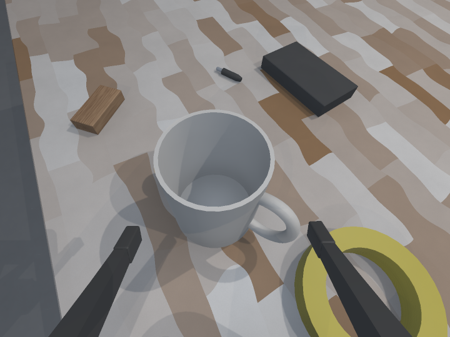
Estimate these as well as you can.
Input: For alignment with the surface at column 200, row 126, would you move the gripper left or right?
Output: Left.
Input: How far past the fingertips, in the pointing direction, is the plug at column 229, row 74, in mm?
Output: 287 mm.
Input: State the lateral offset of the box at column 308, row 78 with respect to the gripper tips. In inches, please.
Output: 4.7 in to the right.
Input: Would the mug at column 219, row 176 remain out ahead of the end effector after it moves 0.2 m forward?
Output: No.
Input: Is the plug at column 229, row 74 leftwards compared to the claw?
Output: No.
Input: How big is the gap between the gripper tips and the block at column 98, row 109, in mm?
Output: 264 mm.
